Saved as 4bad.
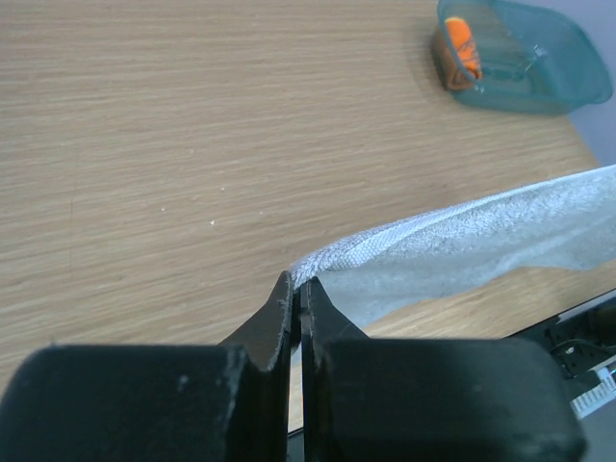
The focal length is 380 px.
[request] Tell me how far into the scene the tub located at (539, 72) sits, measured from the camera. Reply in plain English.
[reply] Maybe 82.1 cm.
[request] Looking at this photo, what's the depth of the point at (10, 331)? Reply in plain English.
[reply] 38.5 cm.
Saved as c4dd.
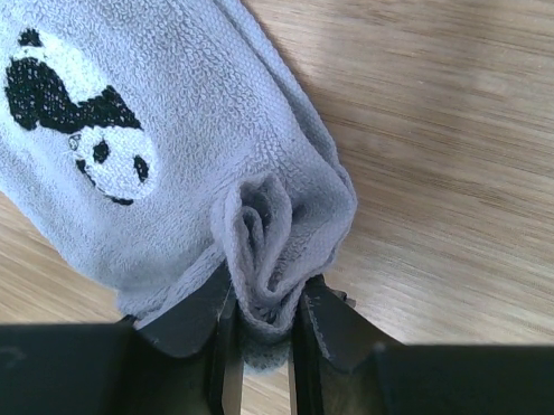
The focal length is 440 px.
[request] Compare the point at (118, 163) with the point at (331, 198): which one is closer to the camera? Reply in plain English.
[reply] The point at (331, 198) is closest.
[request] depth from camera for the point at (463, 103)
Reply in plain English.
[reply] Around 10.9 cm.
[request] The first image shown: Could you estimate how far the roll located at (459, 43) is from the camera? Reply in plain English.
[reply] Depth: 69.7 cm.
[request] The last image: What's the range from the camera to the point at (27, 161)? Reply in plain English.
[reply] It's about 17.4 cm away.
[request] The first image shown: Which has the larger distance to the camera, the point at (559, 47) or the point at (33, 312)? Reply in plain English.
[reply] the point at (559, 47)
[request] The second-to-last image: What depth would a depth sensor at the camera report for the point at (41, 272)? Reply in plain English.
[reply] Somewhere near 41.5 cm.
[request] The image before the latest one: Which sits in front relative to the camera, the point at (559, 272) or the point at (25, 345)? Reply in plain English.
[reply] That would be the point at (25, 345).
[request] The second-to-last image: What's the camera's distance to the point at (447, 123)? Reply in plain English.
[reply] About 67.8 cm from the camera.
